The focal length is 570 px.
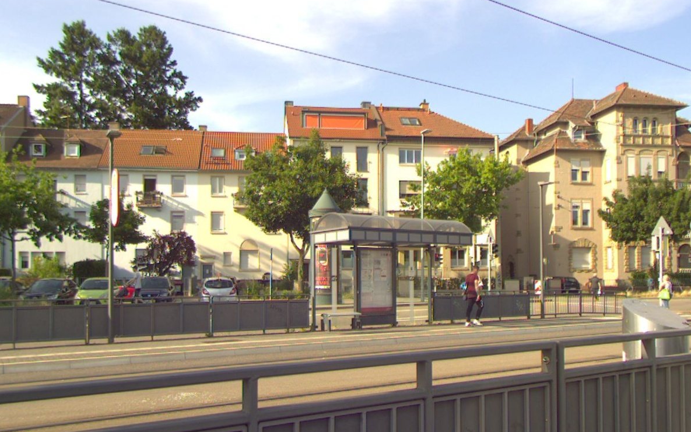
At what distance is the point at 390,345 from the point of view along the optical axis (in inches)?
480

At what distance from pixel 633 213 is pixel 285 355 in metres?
39.9

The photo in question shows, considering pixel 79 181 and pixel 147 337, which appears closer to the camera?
pixel 147 337

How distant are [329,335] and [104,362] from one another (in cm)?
475

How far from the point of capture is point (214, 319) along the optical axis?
1380 cm

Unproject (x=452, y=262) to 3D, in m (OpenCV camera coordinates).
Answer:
(8.95, 3.78, 48.98)

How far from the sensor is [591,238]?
53.2m

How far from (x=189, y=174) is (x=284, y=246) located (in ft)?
32.4

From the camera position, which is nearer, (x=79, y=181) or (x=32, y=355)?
(x=32, y=355)

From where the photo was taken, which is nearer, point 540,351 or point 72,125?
point 540,351

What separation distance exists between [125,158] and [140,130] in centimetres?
487

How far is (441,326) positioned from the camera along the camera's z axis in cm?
1443

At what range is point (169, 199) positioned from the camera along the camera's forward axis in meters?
47.3

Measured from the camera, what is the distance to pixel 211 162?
4795 centimetres

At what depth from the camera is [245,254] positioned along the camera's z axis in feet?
158

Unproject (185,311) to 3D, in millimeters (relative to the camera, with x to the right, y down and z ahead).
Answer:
(-3835, 2203, 13427)

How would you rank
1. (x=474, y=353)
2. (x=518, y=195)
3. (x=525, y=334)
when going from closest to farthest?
1. (x=474, y=353)
2. (x=525, y=334)
3. (x=518, y=195)

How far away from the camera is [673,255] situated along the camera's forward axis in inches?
2141

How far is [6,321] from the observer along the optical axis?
445 inches

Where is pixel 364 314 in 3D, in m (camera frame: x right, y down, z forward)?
(0.54, 2.70, 16.26)

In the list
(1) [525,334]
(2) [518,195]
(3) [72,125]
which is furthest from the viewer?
(2) [518,195]

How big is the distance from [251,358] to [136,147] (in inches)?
1667

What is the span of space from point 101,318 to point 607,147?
164 feet
